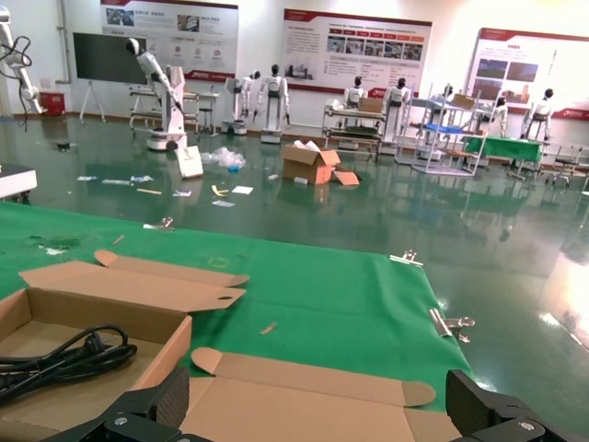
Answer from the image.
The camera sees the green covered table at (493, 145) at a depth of 566 cm.
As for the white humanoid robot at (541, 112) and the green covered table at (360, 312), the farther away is the white humanoid robot.
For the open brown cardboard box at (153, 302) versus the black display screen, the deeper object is the black display screen.
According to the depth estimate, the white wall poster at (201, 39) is 638 cm from the camera.
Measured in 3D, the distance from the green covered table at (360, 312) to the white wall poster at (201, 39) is 694 cm.
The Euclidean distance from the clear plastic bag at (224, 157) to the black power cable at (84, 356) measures 494 cm.
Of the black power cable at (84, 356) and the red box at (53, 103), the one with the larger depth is the red box.
